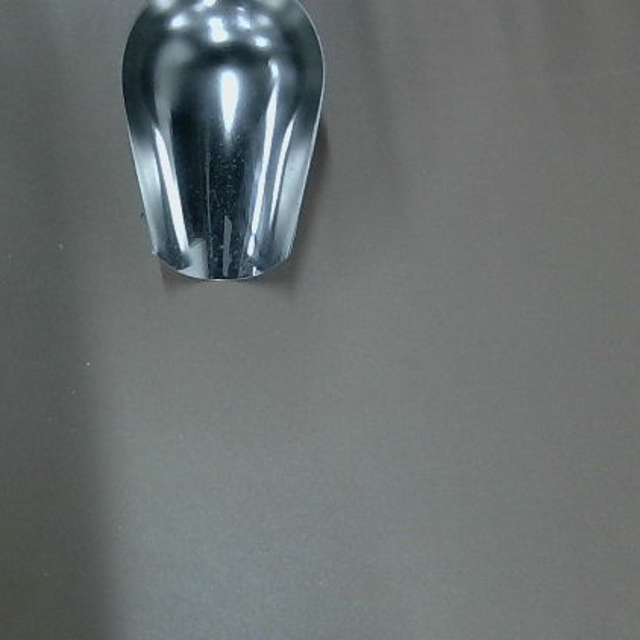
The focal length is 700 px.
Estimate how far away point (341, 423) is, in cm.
36.6
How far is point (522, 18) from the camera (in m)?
0.37
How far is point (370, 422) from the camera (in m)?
0.37
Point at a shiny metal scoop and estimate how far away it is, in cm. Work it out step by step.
Pixel: (225, 62)
Endpoints: (125, 95), (322, 95)
Span in pixels = 322 − 125 = 197 px
Actual span ≈ 9.3 cm
Depth = focal length × actual span ÷ span in pixels = 700 × 9.3 ÷ 197 = 33.0 cm
